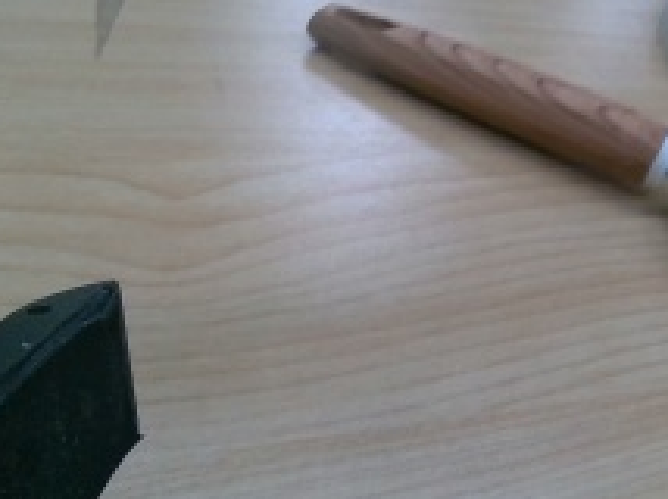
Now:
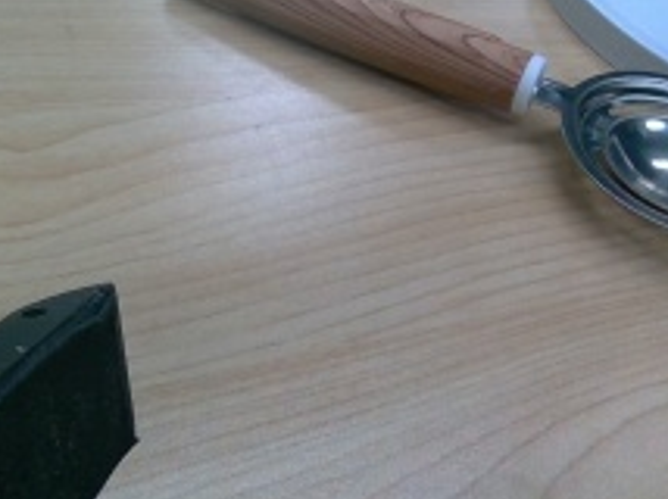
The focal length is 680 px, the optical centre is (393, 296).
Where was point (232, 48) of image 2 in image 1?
[369, 106]
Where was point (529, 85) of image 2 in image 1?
[665, 160]
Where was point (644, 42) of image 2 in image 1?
out of view
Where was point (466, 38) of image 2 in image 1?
[603, 111]
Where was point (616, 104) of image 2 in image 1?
out of view
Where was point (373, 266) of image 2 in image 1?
[507, 334]
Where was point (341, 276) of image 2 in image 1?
[476, 341]
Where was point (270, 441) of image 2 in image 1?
out of view
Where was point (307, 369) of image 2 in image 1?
[444, 435]
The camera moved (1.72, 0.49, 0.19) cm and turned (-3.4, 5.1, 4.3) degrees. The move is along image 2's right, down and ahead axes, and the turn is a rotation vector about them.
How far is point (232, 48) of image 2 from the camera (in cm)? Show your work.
Same point in image 1: (369, 106)
Lens distortion: small
With the camera's turn undone = (369, 106) rotated by (3.4, -5.1, -4.3) degrees = (291, 65)
Parallax in x = 291 - 232 = 59 px
Pixels from centre = 291 - 393 = -102 px
Depth = (focal length · move right - pixels from centre · move ahead) / parallax = (680 · 1.72 - (-102) · 0.19) / 59 = (1169.6 - (-19.38)) / 59 = 1188.98 / 59 = 20.2 cm
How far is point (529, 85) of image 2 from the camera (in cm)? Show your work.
Same point in image 1: (665, 160)
Lens distortion: small
With the camera's turn undone = (665, 160) rotated by (3.4, -5.1, -4.3) degrees = (588, 105)
Parallax in x = 588 - 529 = 59 px
Pixels from centre = 588 - 393 = 195 px
Depth = (focal length · move right - pixels from centre · move ahead) / parallax = (680 · 1.72 - 195 · 0.19) / 59 = (1169.6 - 37.05) / 59 = 1132.55 / 59 = 19.2 cm
